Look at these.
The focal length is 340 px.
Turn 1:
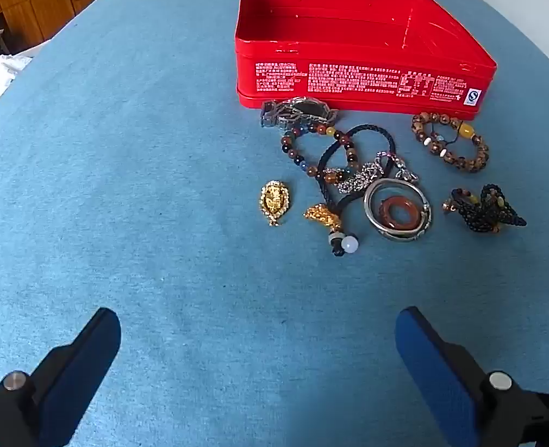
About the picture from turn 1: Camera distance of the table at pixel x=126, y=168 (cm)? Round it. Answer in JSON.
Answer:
{"answer_cm": 24}
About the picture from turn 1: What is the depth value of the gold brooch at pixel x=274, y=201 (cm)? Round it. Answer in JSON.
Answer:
{"answer_cm": 22}
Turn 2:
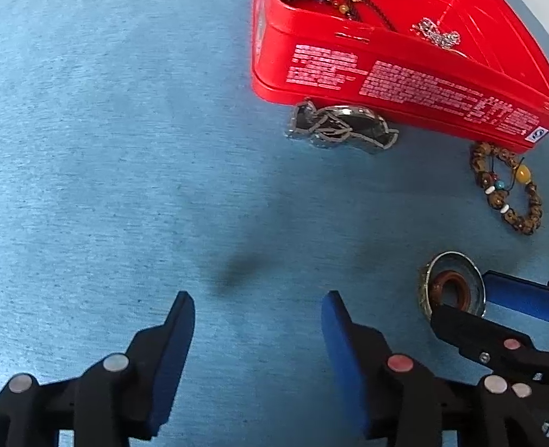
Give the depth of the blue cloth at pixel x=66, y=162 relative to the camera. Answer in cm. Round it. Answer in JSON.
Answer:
{"answer_cm": 15}
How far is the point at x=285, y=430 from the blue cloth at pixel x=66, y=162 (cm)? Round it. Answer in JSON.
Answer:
{"answer_cm": 17}
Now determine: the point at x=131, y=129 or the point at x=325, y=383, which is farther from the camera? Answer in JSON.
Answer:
{"answer": "point at x=131, y=129"}
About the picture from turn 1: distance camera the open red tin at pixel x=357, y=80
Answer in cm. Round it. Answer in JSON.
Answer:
{"answer_cm": 26}
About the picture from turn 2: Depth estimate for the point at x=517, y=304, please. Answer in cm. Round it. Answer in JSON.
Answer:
{"answer_cm": 14}
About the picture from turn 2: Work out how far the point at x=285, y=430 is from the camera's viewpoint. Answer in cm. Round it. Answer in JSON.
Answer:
{"answer_cm": 12}
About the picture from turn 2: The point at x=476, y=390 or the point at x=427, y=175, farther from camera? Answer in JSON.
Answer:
{"answer": "point at x=427, y=175"}
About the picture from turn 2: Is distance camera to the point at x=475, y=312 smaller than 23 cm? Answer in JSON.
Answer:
{"answer": true}
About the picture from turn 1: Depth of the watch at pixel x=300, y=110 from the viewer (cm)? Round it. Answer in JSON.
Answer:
{"answer_cm": 26}
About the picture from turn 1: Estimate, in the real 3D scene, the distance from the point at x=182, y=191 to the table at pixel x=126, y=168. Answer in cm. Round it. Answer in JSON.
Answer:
{"answer_cm": 6}
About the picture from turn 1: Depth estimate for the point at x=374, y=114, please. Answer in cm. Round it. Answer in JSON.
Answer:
{"answer_cm": 28}
